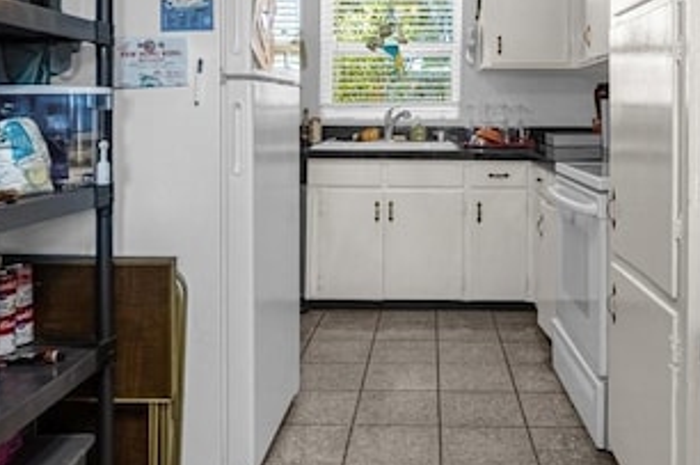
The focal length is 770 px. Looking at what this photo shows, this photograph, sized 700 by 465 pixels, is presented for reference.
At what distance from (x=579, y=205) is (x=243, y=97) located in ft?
4.31

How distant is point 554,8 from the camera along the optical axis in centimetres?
453

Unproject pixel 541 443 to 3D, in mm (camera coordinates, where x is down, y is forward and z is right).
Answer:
(730, 2745, 678)

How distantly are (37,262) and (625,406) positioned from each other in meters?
1.75

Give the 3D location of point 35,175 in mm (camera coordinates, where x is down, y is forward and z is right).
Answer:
(-143, 1891, -735)

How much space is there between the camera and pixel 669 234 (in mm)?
1794

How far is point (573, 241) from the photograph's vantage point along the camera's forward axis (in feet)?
9.93

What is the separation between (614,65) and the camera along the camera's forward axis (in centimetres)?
233

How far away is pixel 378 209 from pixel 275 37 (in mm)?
2096

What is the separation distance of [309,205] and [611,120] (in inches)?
97.9

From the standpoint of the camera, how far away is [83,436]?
2252 millimetres

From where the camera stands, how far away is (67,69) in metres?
2.24

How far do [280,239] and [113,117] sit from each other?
0.77m

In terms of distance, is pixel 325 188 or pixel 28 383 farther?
pixel 325 188

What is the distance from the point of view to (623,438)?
7.65ft

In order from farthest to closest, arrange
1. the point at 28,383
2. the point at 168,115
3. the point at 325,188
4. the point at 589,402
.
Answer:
1. the point at 325,188
2. the point at 589,402
3. the point at 168,115
4. the point at 28,383

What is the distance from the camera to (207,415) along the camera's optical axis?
7.89 ft

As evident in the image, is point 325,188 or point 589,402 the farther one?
point 325,188

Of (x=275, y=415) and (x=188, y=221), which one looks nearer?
(x=188, y=221)

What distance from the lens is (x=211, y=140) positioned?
2279 mm

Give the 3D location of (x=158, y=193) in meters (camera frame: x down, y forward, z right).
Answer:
(-0.12, 2.33, -0.55)

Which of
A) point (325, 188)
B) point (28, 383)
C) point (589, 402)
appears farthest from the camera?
point (325, 188)

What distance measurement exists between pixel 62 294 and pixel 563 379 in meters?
1.96
